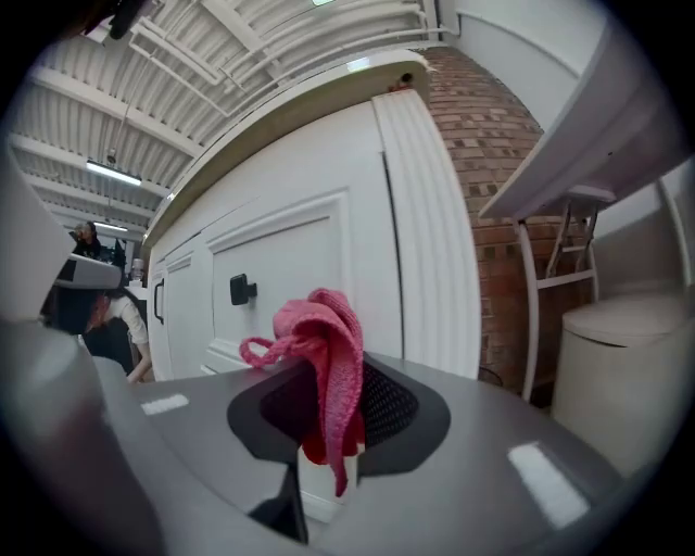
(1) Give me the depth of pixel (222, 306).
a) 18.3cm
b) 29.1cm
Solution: a
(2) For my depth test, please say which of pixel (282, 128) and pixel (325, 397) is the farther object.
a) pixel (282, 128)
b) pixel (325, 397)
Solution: a
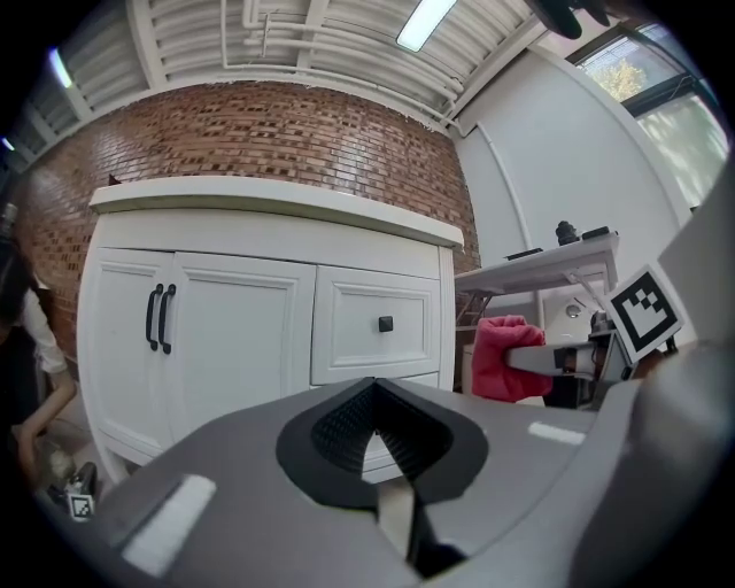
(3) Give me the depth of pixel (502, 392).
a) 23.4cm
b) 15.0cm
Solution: b
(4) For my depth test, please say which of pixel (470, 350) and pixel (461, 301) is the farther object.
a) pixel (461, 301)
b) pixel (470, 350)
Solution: a
